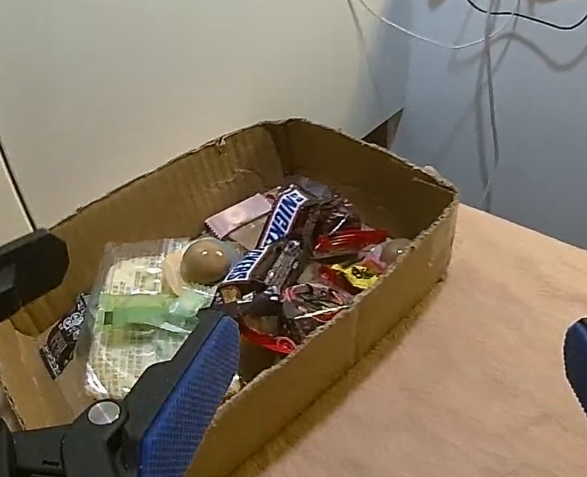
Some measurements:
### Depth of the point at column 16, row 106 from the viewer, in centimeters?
28.4 cm.

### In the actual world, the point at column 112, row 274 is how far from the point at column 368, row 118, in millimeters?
538 mm.

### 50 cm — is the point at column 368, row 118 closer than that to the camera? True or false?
False.

